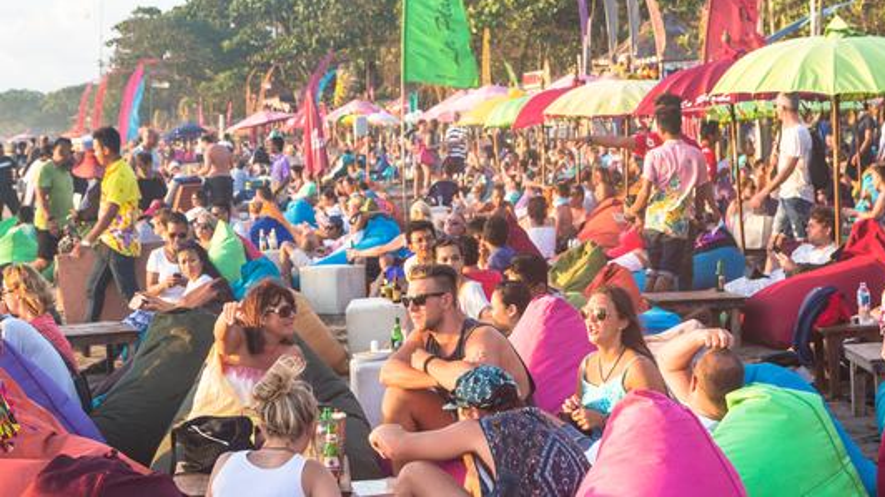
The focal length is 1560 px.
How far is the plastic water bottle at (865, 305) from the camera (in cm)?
942.2
